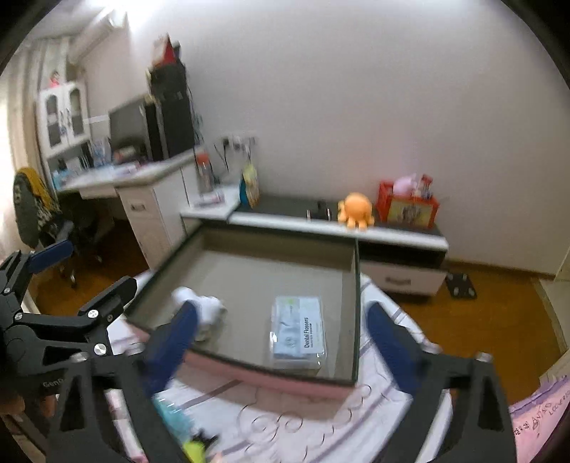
Prompt: How much distance separates the camera from the point at x=301, y=257 (inches)?
Response: 14.3

Prompt: Which one's nearer, the point at x=92, y=266 or the point at x=355, y=222?
Response: point at x=355, y=222

Prompt: I want to know how far the point at x=440, y=220 is from the camera. Use inches.
Response: 46.0

Prompt: How far is the point at x=149, y=240 away from the point at x=92, y=266 (inches)?
Response: 39.0

Prompt: Estimate the distance between the camera and the point at x=149, y=240. Use inches.
Response: 43.8

